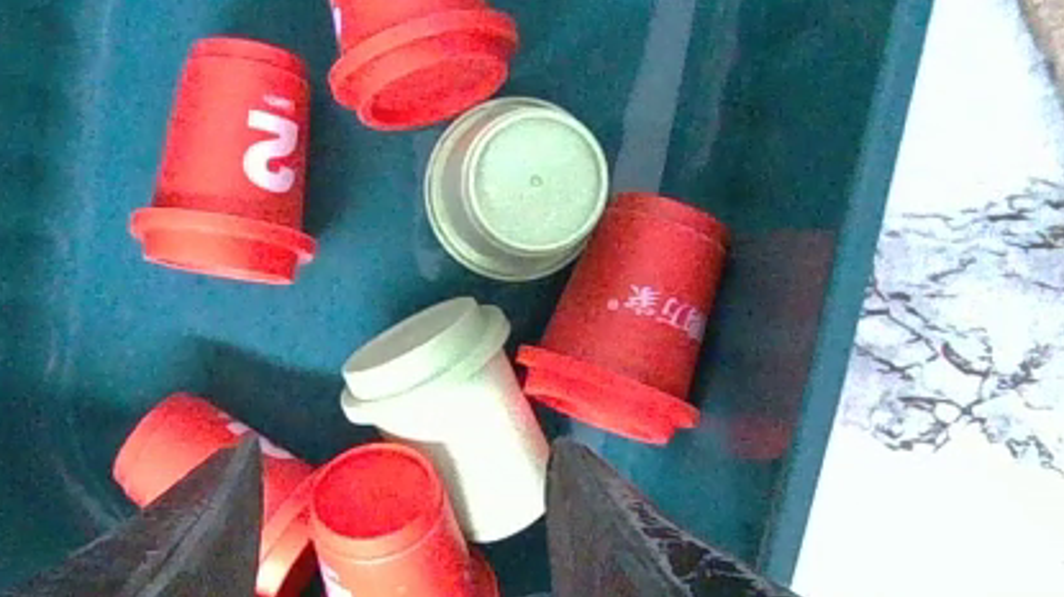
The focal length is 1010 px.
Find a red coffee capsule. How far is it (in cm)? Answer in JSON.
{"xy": [426, 49], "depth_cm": 18.0}
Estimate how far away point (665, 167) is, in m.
0.208
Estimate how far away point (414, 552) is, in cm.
17.9
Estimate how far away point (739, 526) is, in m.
0.168
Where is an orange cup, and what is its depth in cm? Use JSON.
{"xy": [226, 203], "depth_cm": 18.8}
